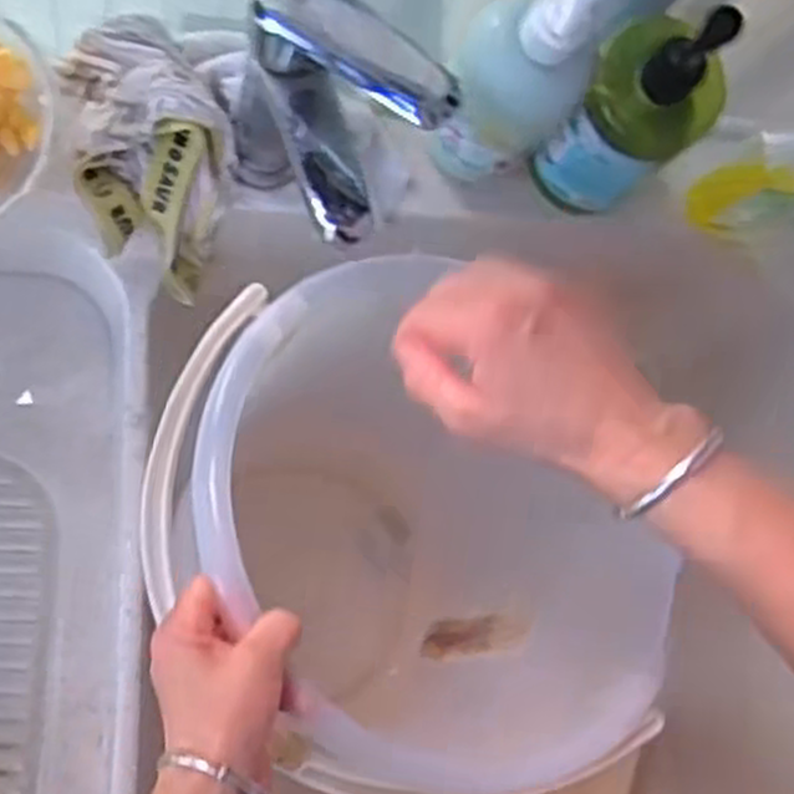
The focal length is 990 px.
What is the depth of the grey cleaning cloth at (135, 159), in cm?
63.0
